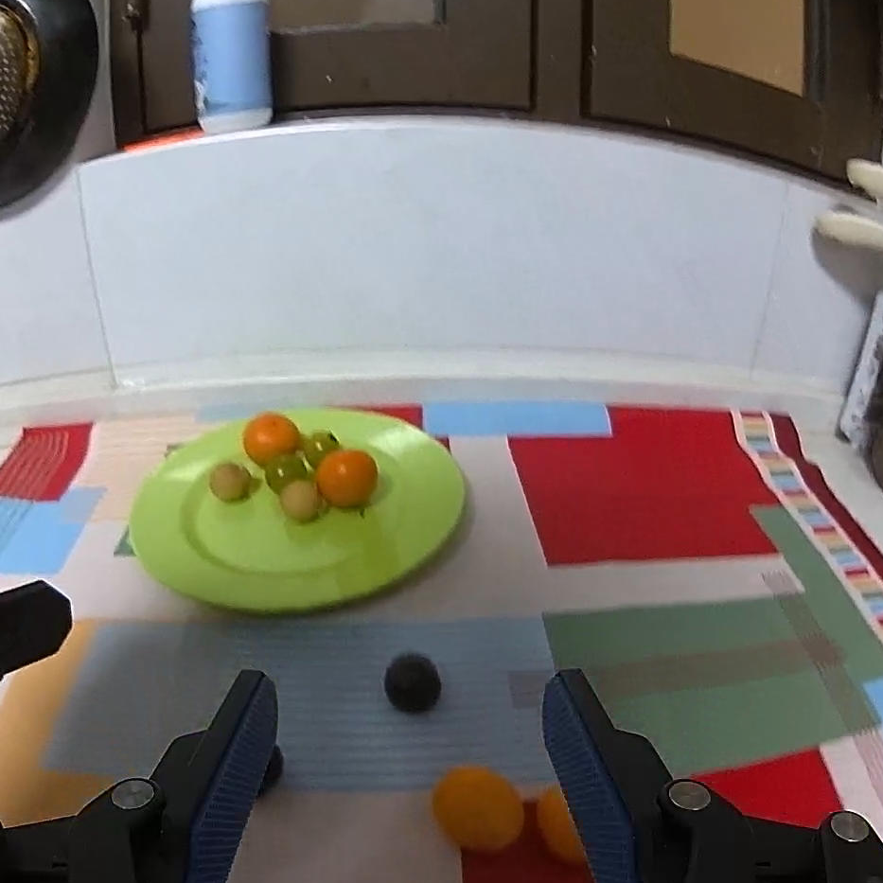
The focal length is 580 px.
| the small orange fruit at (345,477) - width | 3.8 cm |
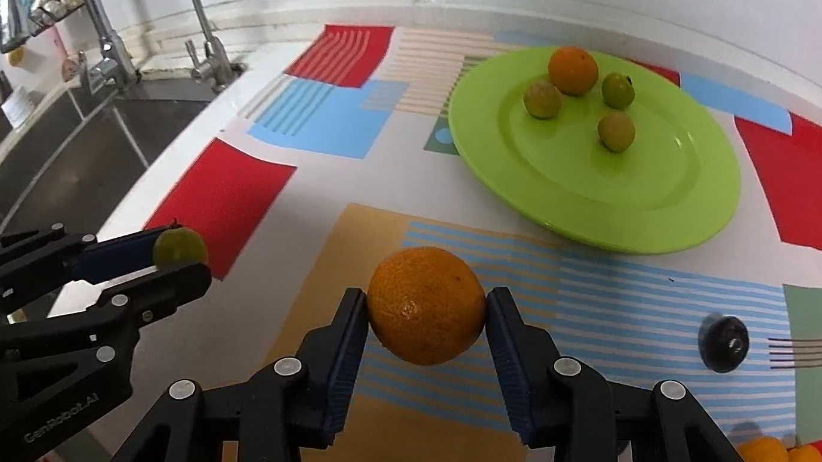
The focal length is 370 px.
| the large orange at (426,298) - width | 3.6 cm |
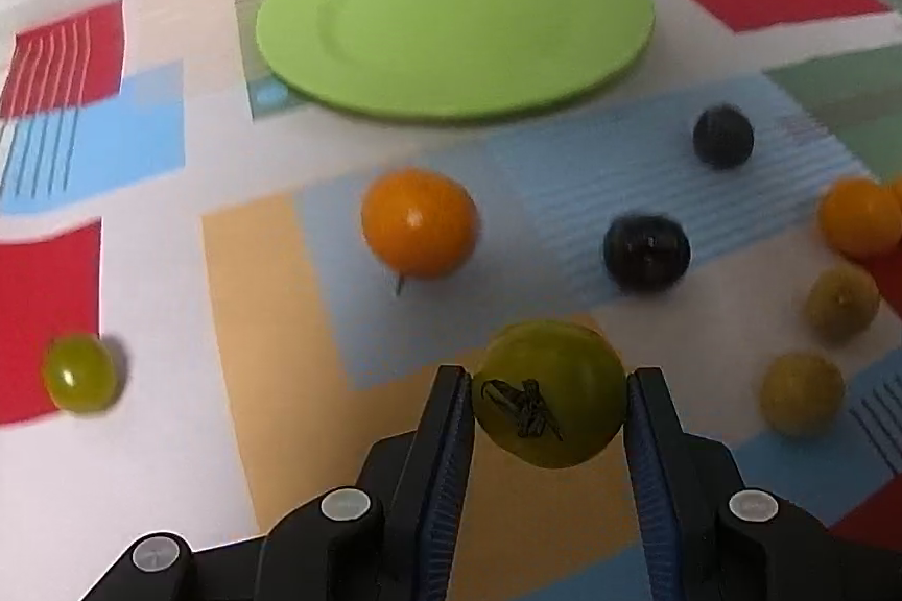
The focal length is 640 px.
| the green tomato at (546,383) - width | 2.7 cm |
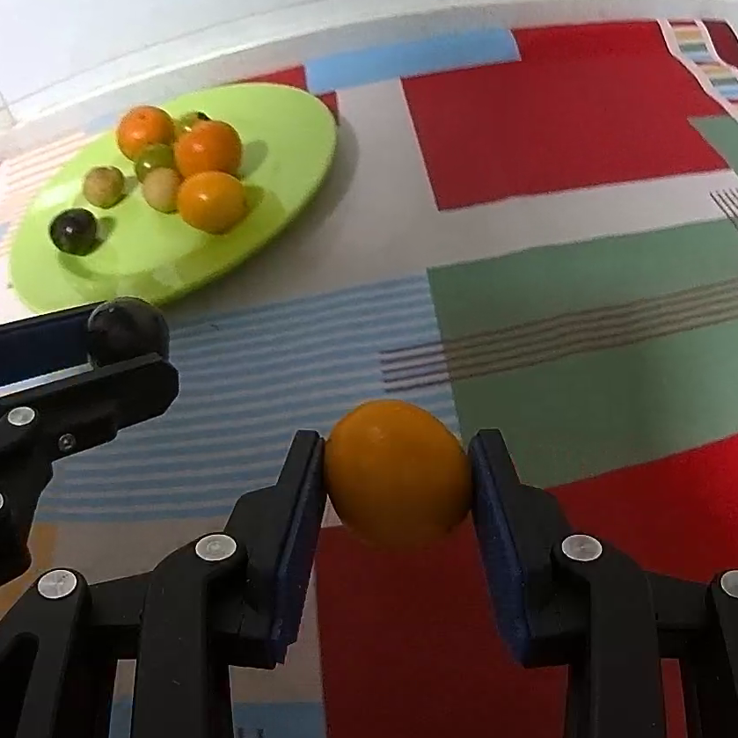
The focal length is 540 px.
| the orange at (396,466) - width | 2.9 cm |
